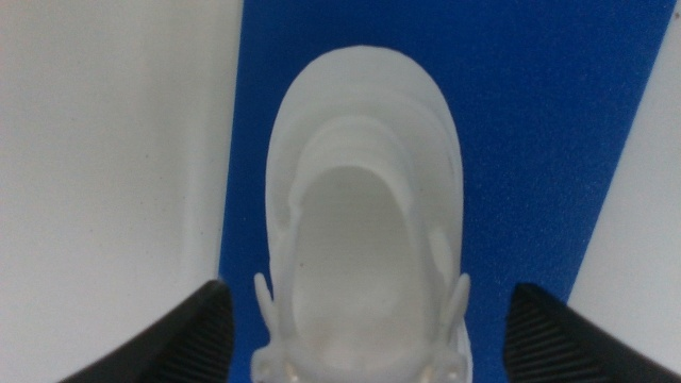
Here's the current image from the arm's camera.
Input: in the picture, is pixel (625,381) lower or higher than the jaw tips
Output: lower
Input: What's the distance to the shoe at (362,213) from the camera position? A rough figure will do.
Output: 13 centimetres
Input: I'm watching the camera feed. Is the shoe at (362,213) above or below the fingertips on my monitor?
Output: above
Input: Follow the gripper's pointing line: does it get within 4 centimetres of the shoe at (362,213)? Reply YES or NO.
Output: YES
